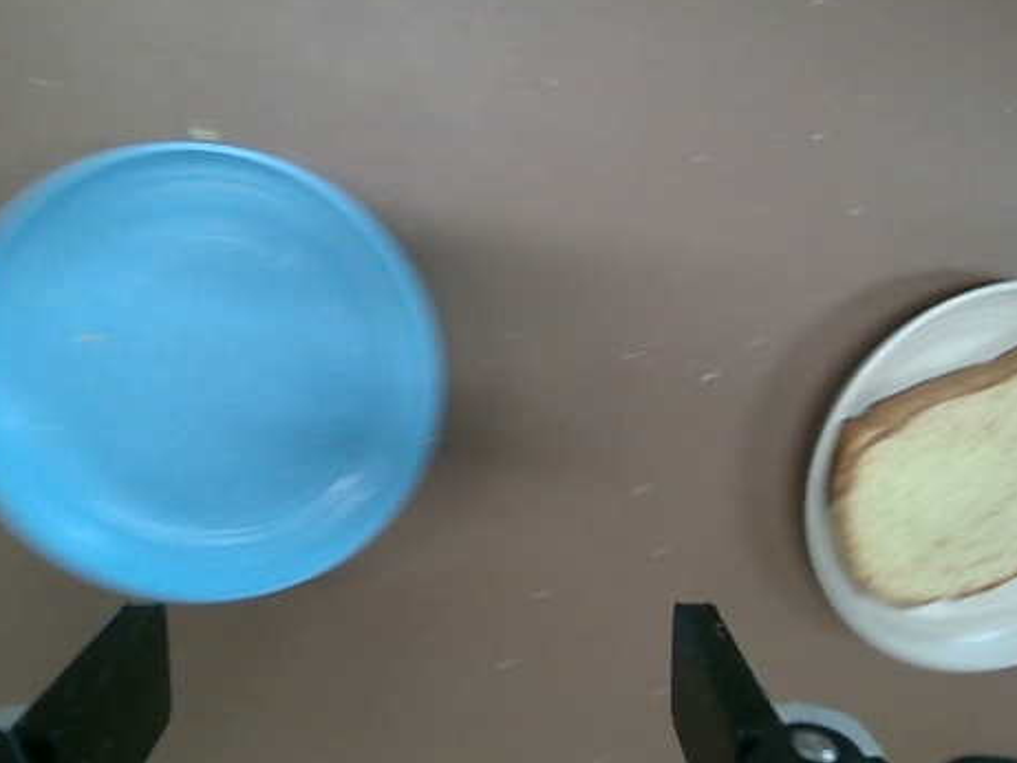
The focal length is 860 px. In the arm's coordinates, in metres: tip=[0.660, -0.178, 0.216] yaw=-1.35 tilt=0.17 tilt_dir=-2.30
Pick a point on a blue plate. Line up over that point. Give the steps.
Blue plate: at (193, 367)
Spot straight below the gripper: (404, 339)
Error right in the picture: about -0.092 m
Error up in the picture: about -0.012 m
Picture right, in the arm's axes = (cos(yaw), sin(yaw)) = (cos(-1.35), sin(-1.35)) = (0.219, -0.976)
Picture up, in the arm's axes = (-sin(yaw), cos(yaw)) = (0.976, 0.219)
Move = error right * picture right + error up * picture up = -0.092 * (0.219, -0.976) + (-0.012) * (0.976, 0.219) = (-0.032, 0.087) m
Target = tip + move = (0.660, -0.178) + (-0.032, 0.087) = (0.628, -0.091) m
Length of the move = sqrt((-0.032)^2 + 0.087^2) = 0.093 m
Lined up already (within 0.02 m)? 0.093 >= 0.02, so no
